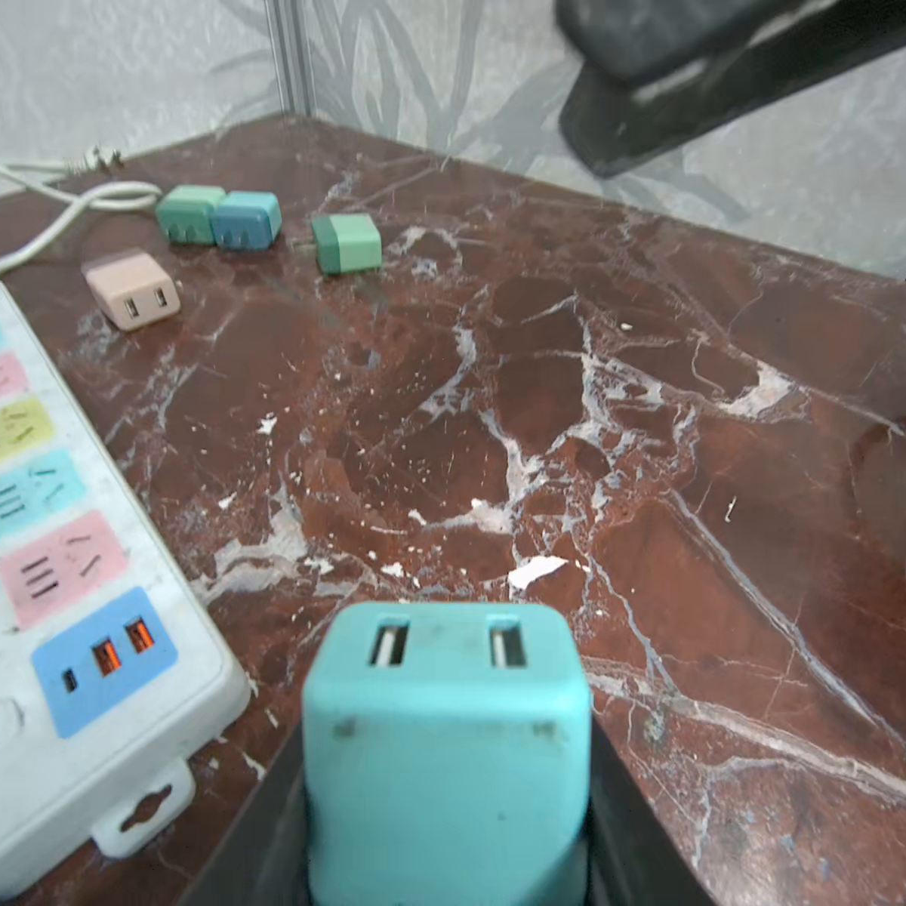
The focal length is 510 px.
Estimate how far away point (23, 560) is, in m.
0.181
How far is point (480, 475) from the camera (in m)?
0.258
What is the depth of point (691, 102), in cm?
10.2
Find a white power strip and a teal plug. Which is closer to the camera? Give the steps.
White power strip: at (65, 668), depth ≈ 15.7 cm
Teal plug: at (448, 693), depth ≈ 6.7 cm
Comparison: 6.7 < 15.7
Closer: teal plug
